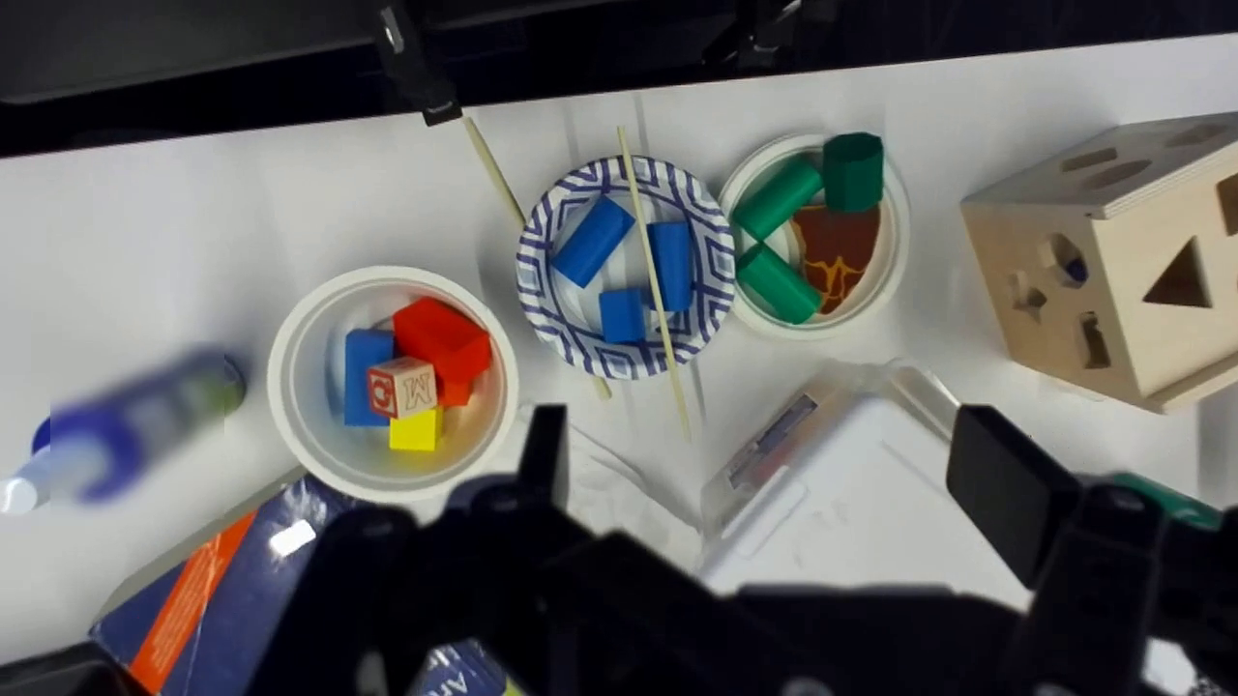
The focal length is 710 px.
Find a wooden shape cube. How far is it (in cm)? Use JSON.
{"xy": [1054, 280], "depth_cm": 48.5}
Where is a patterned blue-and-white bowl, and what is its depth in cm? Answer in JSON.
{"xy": [530, 261], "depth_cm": 47.0}
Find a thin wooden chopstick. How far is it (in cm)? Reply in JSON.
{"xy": [639, 216], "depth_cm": 47.8}
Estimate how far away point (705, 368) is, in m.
0.545
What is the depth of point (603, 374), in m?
0.488
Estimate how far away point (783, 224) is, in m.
0.524
